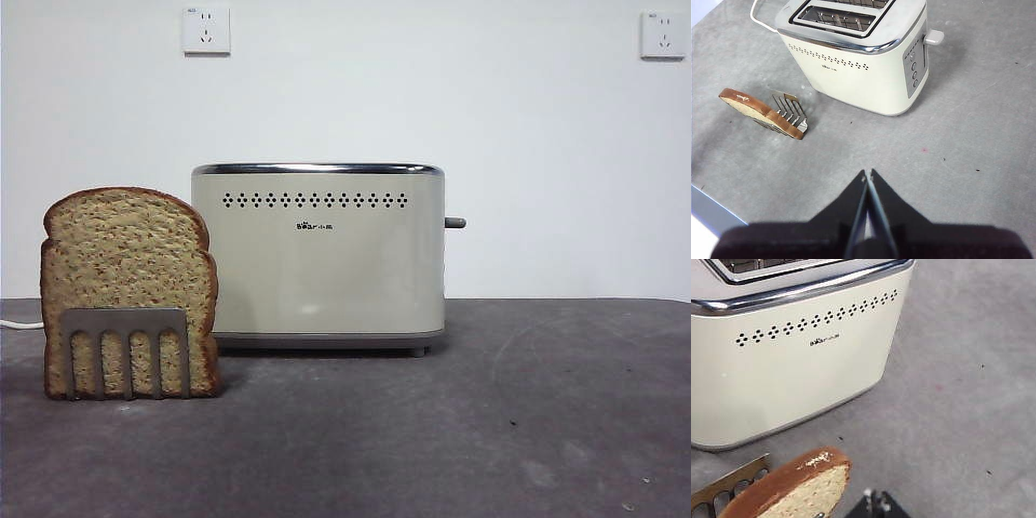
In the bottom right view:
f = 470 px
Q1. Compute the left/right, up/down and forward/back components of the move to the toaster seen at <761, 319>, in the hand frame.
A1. left: 8.9 cm, up: 1.3 cm, forward: 24.7 cm

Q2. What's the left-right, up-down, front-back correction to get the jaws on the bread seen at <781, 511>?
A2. left: 5.9 cm, down: 8.8 cm, forward: 13.7 cm

